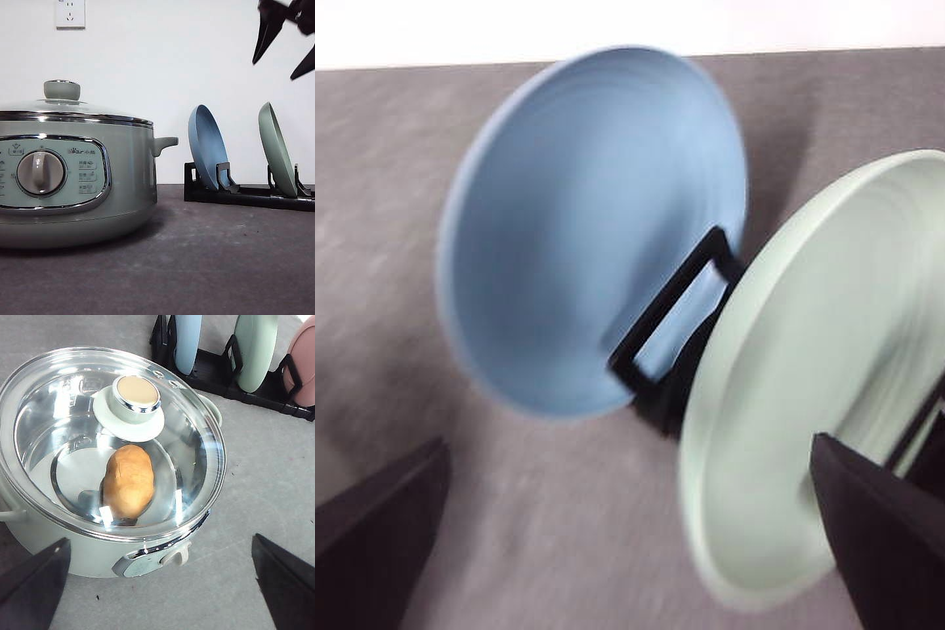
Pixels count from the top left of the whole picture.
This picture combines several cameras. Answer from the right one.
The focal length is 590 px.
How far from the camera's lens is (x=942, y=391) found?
278 millimetres

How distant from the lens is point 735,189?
1.187 feet

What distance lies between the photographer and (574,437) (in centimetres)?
39.6

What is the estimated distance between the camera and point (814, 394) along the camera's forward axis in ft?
0.918

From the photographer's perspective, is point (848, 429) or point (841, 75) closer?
point (848, 429)

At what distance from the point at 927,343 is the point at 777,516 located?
0.119 m

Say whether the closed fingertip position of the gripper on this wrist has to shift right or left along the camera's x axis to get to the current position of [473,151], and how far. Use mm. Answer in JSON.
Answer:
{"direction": "left", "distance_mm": 67}

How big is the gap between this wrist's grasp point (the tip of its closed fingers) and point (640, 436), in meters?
0.265

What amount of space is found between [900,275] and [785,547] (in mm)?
141

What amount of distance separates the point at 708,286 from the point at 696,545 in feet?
0.655

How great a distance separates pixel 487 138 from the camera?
0.249 metres

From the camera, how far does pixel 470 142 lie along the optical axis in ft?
1.799

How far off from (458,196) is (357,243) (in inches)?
12.94

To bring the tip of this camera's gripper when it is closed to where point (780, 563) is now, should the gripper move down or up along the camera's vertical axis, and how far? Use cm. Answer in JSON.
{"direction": "down", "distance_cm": 8.5}

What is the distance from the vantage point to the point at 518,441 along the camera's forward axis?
40.6 centimetres

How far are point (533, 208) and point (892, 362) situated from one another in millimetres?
204

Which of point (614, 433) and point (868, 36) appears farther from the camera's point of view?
point (868, 36)

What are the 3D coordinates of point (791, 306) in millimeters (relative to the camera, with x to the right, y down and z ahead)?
(64, -3, 236)

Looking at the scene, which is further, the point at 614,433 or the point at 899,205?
the point at 614,433

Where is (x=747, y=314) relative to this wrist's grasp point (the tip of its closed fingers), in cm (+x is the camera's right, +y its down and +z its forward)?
(3.7, -2.9, 6.6)

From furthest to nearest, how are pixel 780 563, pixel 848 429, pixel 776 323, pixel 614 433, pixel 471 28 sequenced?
pixel 471 28 → pixel 614 433 → pixel 848 429 → pixel 780 563 → pixel 776 323

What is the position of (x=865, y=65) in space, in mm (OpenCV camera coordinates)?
(183, -194, 461)

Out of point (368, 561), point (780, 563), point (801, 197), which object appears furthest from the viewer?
point (801, 197)

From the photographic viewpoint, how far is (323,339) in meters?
0.494

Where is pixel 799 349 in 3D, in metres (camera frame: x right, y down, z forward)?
(0.073, 0.015, 0.255)

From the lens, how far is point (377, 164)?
57.2cm

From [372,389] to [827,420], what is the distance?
0.338 m
